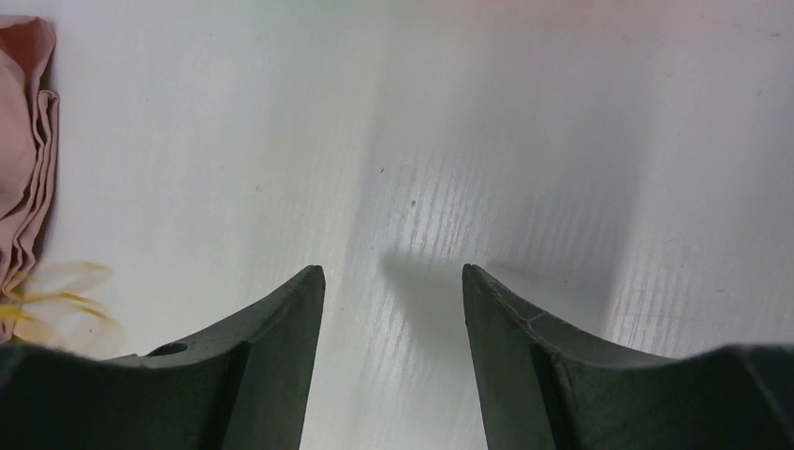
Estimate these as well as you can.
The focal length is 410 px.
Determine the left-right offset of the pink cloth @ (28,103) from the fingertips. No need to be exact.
left: 10 inches
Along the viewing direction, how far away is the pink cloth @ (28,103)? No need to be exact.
11 inches
